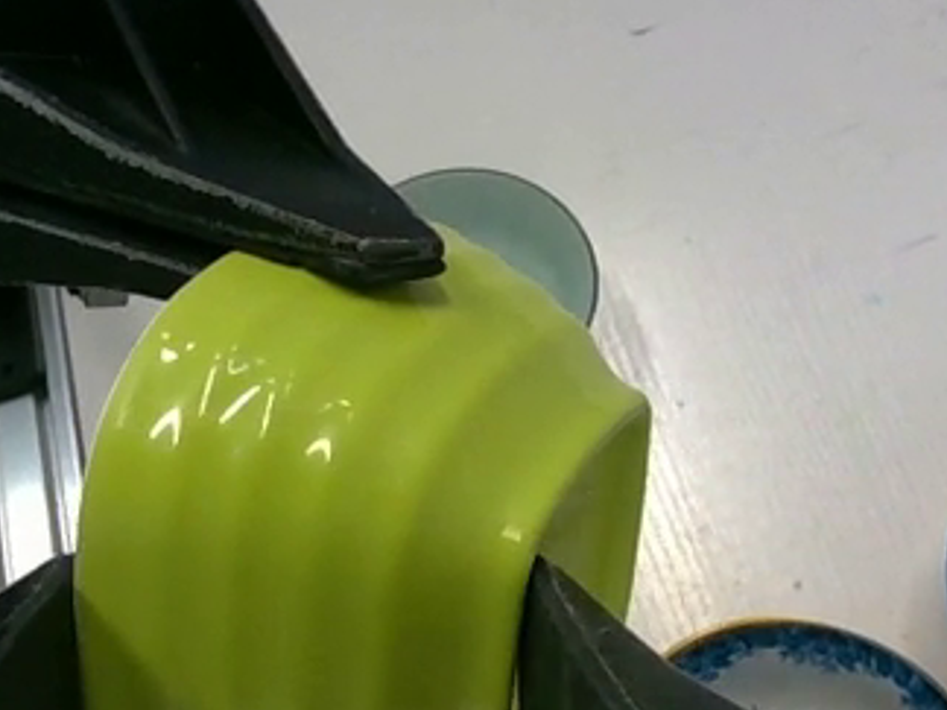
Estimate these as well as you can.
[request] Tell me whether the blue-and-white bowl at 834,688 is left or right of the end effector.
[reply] right
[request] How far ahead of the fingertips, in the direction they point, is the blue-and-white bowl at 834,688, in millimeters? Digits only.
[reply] 109
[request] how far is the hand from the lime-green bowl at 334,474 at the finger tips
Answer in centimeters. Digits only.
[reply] 2.7
